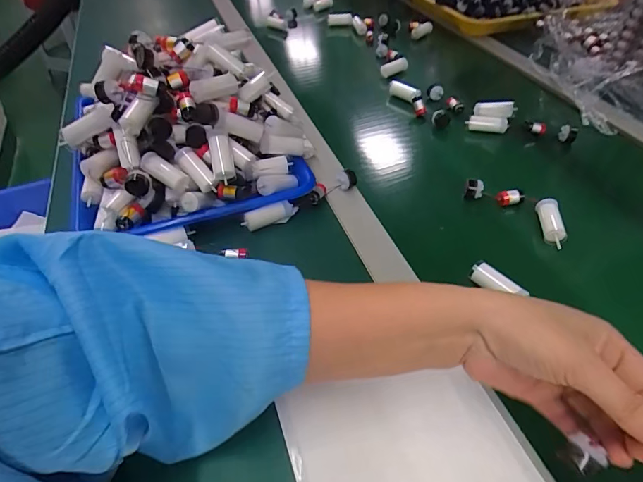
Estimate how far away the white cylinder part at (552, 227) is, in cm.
44.5
